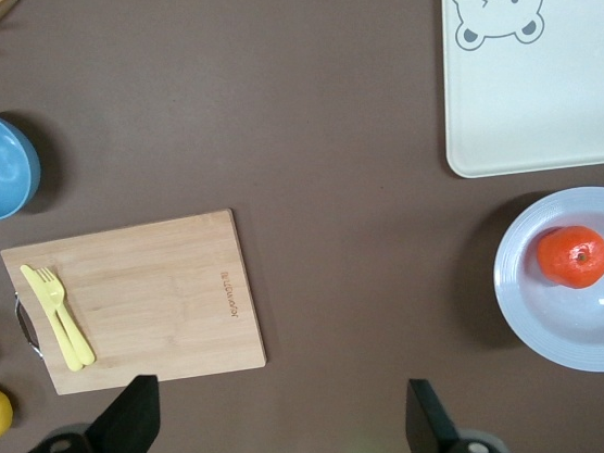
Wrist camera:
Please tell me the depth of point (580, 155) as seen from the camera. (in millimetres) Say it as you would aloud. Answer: five hundred thirty-eight millimetres
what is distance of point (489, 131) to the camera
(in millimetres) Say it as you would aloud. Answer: five hundred thirty-four millimetres
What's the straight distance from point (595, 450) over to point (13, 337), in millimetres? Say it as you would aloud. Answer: nine hundred twenty-five millimetres
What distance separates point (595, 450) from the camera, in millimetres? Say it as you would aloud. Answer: six hundred forty-five millimetres
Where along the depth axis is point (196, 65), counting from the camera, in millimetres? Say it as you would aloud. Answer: five hundred thirty-one millimetres
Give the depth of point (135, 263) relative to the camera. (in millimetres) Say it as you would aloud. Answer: five hundred eighty-three millimetres
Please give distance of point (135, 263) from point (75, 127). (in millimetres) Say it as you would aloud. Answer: one hundred ninety-three millimetres
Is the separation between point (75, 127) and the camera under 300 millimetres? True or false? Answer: false
